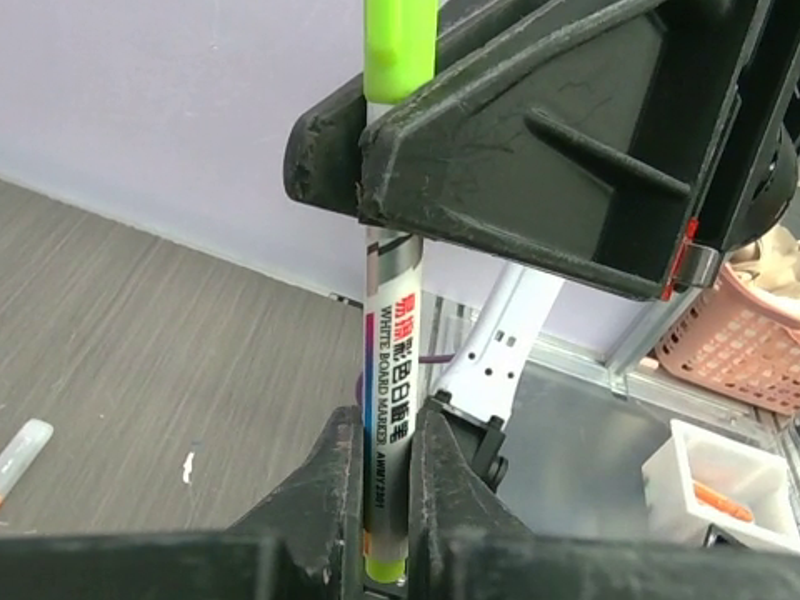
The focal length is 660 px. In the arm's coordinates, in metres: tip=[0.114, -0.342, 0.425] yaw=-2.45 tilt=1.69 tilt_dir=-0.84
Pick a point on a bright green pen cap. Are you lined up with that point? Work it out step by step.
Bright green pen cap: at (402, 22)
Where the gripper would land if lowered straight down: (382, 423)
Error right in the image ≈ -0.022 m (as if seen from straight overhead; perspective puts the point's pixel right of the landing spot)
Error up in the image ≈ 0.001 m
Image right, in the arm's axes = (cos(yaw), sin(yaw)) = (cos(-2.45), sin(-2.45)) = (-0.770, -0.638)
Image up, in the arm's axes = (-sin(yaw), cos(yaw)) = (0.638, -0.770)
Move = error right × image right + error up × image up = -0.022 × (-0.770, -0.638) + 0.001 × (0.638, -0.770) = (0.018, 0.013) m
New position = tip + move = (0.114, -0.342) + (0.018, 0.013) = (0.132, -0.329) m
Distance to move = √(0.018² + 0.013²) = 0.022 m
Lined up (within 0.02 m)? 0.022 ≥ 0.02, so no
